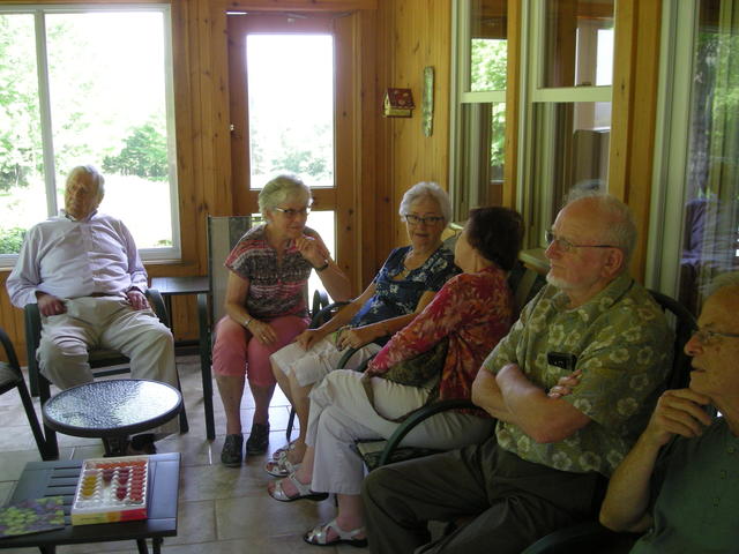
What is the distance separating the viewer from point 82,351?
11.2 feet

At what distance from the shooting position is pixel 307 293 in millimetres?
4125

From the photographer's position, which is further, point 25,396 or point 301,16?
point 301,16

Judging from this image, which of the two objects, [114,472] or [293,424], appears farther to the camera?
[293,424]

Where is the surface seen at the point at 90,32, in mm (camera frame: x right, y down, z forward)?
(-1655, -1450, 4676)

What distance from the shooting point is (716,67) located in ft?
6.60

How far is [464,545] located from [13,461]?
235cm

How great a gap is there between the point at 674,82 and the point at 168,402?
1884 millimetres

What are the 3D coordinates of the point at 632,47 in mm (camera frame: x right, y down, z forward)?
(745, -650, 2234)

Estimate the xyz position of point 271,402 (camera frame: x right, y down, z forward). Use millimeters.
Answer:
(-505, 648, 4074)

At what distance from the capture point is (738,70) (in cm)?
192

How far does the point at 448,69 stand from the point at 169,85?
1852mm

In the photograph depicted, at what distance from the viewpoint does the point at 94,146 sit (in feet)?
15.7

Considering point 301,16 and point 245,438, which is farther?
point 301,16

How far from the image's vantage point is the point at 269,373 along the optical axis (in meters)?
3.40

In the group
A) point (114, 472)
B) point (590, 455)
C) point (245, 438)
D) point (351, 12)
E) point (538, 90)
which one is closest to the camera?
point (590, 455)

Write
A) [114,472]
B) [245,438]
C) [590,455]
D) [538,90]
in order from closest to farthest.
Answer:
[590,455] → [114,472] → [538,90] → [245,438]

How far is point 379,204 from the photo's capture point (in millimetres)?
5102

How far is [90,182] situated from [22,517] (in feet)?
7.00

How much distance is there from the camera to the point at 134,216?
490 centimetres

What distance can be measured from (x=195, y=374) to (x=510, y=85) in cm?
252

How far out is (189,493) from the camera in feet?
10.2

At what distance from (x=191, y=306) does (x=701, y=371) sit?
388 centimetres
